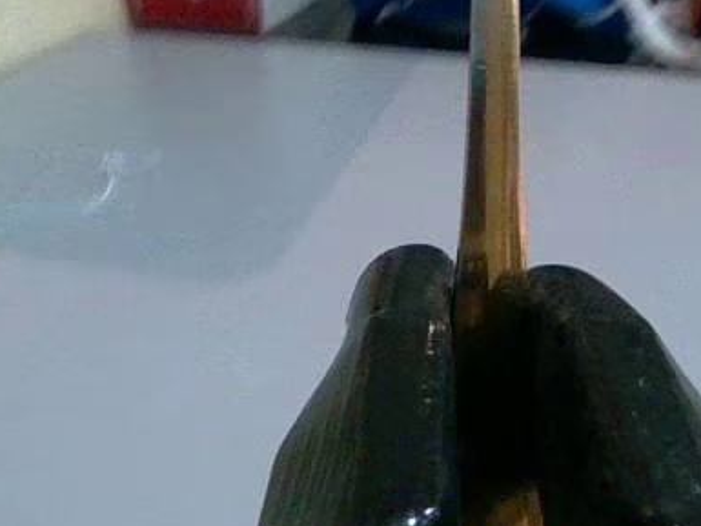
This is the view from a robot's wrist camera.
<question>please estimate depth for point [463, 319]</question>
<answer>87 mm.</answer>
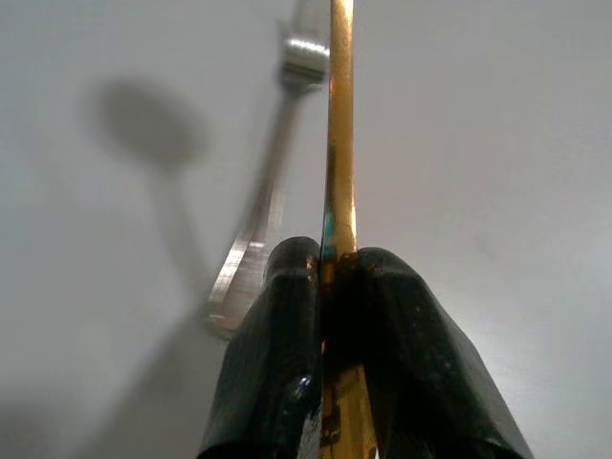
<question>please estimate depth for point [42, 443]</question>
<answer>104 mm.</answer>
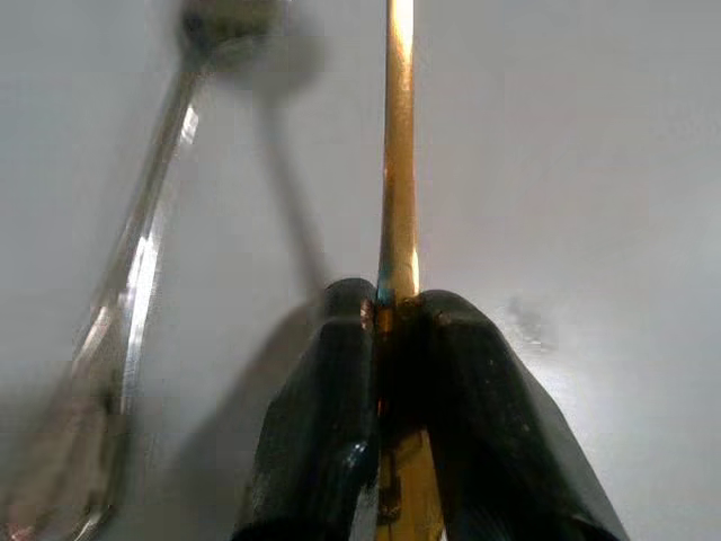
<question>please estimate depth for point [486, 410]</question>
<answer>60 mm.</answer>
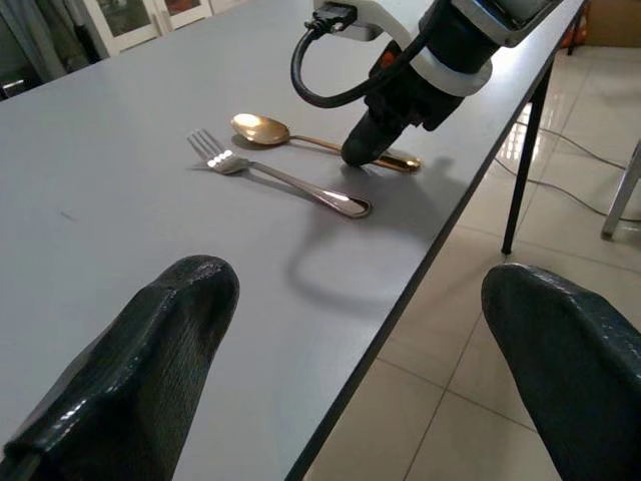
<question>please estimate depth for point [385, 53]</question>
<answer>253 mm.</answer>
